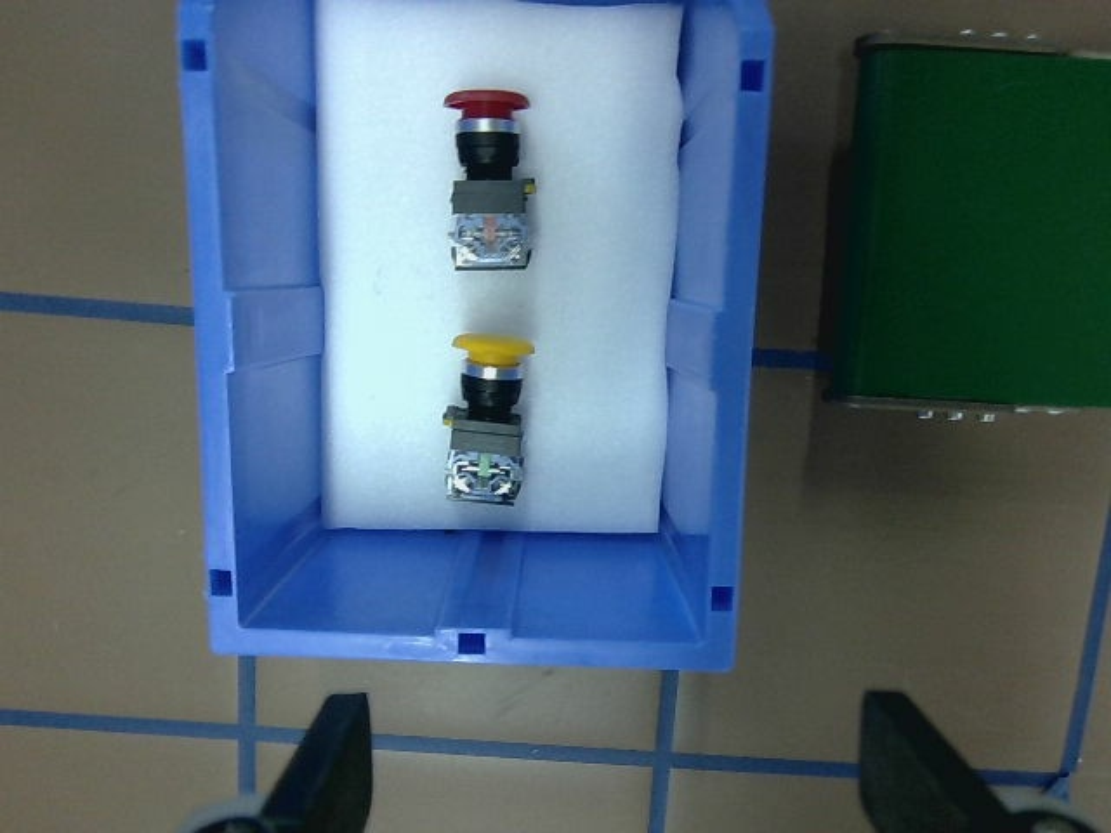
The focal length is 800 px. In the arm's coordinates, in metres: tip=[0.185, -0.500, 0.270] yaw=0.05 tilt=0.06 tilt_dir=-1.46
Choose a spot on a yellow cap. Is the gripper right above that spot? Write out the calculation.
Yellow cap: pixel (488, 347)
Where the gripper would land: (582, 445)
Offset right in the picture ~ -0.046 m
Offset up in the picture ~ 0.053 m
Picture right, in the arm's axes = (cos(yaw), sin(yaw)) = (cos(0.05), sin(0.05)) = (0.999, 0.050)
Picture up, in the arm's axes = (-sin(yaw), cos(yaw)) = (-0.050, 0.999)
Move = offset right * picture right + offset up * picture up = -0.046 * (0.999, 0.050) + 0.053 * (-0.050, 0.999) = (-0.049, 0.051) m
New position = tip + move = (0.185, -0.500) + (-0.049, 0.051) = (0.136, -0.449) m
Distance to move = sqrt((-0.049)**2 + 0.051**2) = 0.071 m
Lined up (within 0.02 m)? 0.071 >= 0.02, so no
